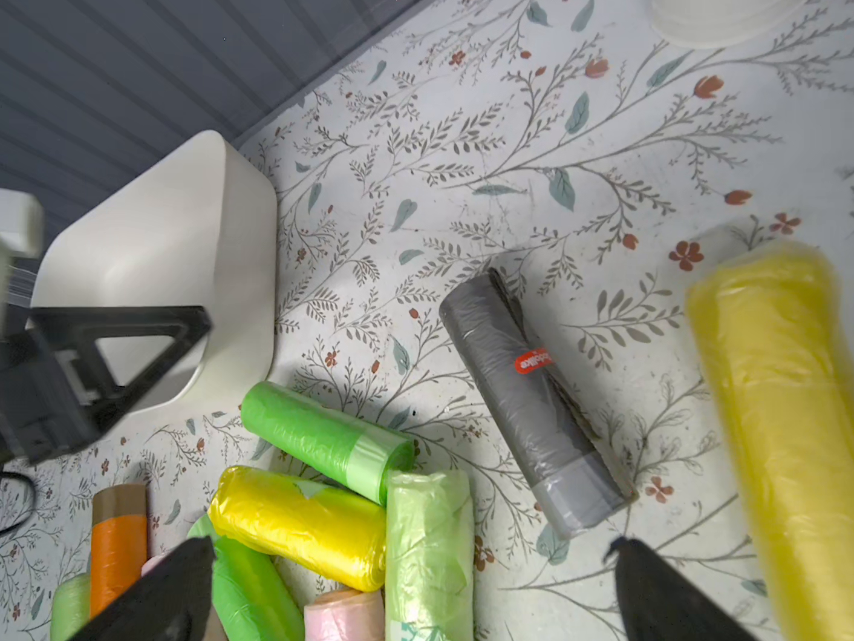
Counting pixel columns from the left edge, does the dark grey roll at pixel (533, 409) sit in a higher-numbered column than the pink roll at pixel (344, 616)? Yes.
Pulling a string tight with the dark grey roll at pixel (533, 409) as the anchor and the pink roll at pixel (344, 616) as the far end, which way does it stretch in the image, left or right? Left.
